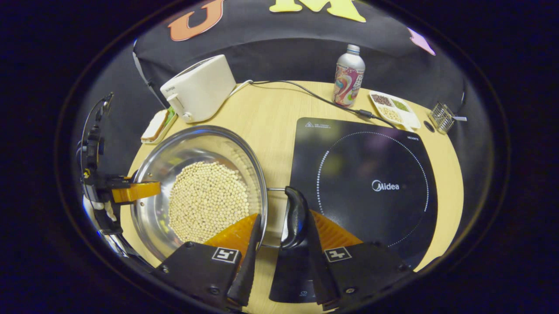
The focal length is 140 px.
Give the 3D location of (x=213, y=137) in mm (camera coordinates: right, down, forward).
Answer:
(-102, -39, 196)

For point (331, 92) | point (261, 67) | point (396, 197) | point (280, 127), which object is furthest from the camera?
point (261, 67)

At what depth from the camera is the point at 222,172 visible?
22.1 centimetres

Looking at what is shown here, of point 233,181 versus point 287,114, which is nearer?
point 233,181

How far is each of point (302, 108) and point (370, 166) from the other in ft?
0.753

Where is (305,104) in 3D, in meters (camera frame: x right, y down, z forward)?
(0.065, -0.166, 0.337)

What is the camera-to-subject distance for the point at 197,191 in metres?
0.207

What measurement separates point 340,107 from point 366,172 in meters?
0.226

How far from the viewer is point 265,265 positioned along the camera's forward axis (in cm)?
15.2

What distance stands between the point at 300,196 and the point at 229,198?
4.42 inches

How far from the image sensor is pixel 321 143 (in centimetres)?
21.4

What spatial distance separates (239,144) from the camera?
17.6cm

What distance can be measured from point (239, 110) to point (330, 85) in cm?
30.6

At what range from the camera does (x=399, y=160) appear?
17.2 cm

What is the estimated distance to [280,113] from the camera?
1.068ft

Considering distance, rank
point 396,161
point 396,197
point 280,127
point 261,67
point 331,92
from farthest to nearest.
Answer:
point 261,67 → point 331,92 → point 280,127 → point 396,161 → point 396,197

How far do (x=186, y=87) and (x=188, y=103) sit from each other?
2.07 inches

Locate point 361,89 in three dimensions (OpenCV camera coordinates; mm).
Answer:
(274, -271, 358)

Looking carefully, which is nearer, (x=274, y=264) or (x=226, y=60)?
(x=274, y=264)

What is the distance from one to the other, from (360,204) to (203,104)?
0.390 metres

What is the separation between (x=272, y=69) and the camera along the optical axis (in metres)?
0.422

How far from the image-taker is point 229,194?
0.203 m

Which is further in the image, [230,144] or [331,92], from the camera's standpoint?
[331,92]
